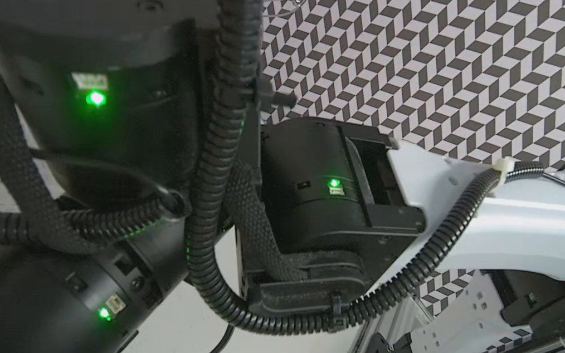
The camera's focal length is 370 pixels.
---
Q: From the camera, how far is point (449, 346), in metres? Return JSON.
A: {"estimate_m": 0.393}
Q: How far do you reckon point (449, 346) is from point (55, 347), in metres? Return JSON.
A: {"estimate_m": 0.392}
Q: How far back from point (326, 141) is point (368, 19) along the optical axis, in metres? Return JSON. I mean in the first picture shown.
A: {"estimate_m": 0.533}
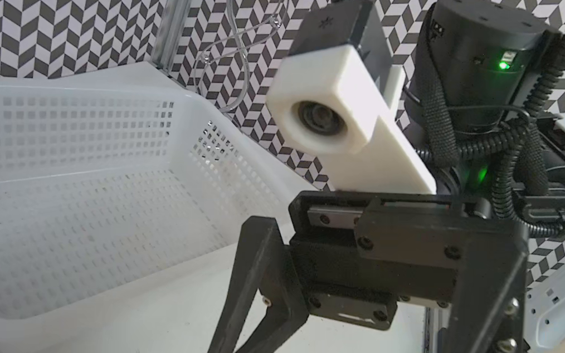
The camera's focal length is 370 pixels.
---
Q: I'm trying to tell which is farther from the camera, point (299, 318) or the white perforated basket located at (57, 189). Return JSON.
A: {"estimate": "white perforated basket located at (57, 189)"}
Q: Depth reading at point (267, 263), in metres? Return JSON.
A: {"estimate_m": 0.196}
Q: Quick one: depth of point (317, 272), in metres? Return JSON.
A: {"estimate_m": 0.211}
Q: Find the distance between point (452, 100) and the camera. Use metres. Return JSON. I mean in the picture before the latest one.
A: {"estimate_m": 0.683}
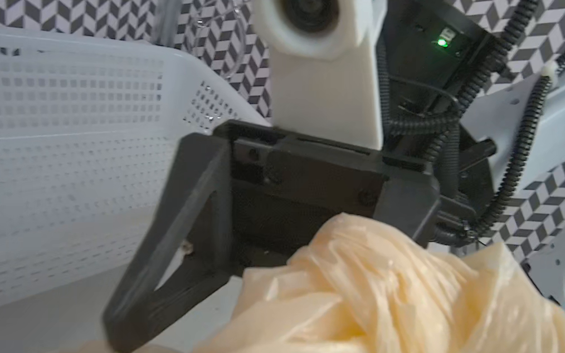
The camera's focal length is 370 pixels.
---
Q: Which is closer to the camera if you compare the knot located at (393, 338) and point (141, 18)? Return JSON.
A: {"estimate": "knot located at (393, 338)"}
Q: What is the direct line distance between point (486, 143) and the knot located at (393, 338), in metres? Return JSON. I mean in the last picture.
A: {"estimate_m": 0.196}
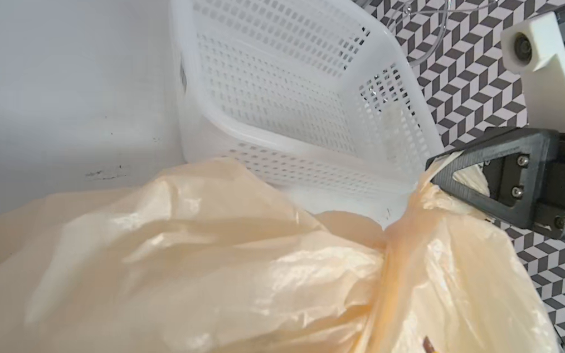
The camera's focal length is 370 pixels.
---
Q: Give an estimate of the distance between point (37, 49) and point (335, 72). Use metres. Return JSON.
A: {"estimate_m": 0.400}
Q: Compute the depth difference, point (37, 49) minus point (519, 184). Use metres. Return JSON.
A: {"estimate_m": 0.083}
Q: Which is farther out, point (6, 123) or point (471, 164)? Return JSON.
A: {"estimate": "point (6, 123)"}
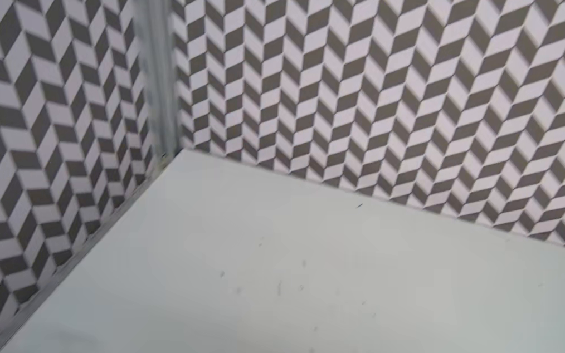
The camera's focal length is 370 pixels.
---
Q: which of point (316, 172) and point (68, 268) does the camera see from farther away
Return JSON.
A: {"estimate": "point (316, 172)"}
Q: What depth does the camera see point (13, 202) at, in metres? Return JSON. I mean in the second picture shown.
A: {"estimate_m": 0.424}
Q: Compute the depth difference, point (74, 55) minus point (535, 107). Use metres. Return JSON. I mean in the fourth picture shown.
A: {"estimate_m": 0.084}
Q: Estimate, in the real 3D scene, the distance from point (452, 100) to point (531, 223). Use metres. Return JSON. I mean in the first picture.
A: {"estimate_m": 0.536}
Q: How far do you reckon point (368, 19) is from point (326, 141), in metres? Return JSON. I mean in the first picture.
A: {"estimate_m": 0.610}
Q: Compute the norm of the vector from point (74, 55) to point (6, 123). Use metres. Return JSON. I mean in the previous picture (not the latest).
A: {"estimate_m": 0.091}
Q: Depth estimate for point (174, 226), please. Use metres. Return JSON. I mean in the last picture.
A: {"estimate_m": 0.455}
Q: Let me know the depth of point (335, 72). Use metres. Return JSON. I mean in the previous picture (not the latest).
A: {"estimate_m": 0.598}
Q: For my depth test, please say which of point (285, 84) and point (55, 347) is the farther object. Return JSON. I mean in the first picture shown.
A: {"estimate": "point (285, 84)"}
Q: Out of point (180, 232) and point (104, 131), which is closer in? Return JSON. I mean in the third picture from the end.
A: {"estimate": "point (180, 232)"}
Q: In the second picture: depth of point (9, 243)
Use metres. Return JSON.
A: {"estimate_m": 0.389}
